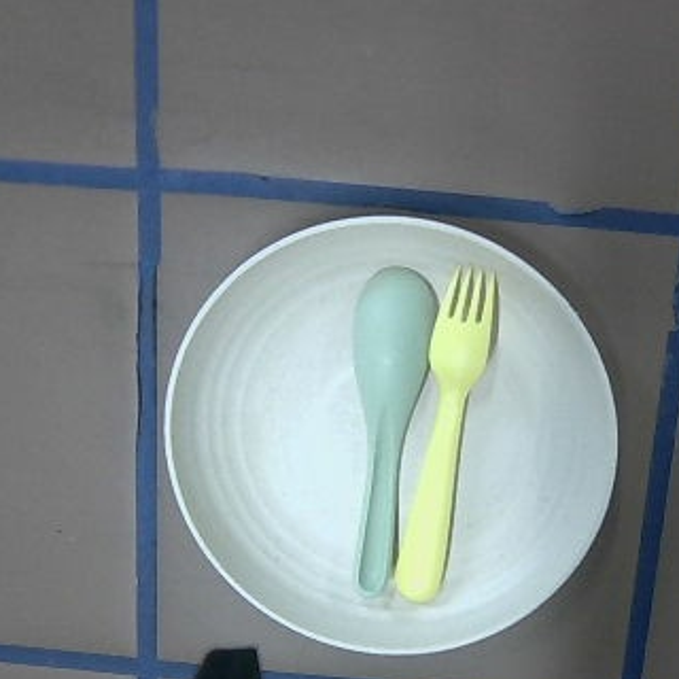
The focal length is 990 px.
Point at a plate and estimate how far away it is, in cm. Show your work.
Pixel: (264, 425)
Edges: (164, 434), (616, 434)
Span in pixels = 616 − 164 = 452 px
Actual span ≈ 19.8 cm
Depth = focal length × actual span / span in pixels = 990 × 19.8 / 452 = 43.4 cm
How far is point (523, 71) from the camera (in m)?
0.419
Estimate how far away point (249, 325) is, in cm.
43.8
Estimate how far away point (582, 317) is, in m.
0.447
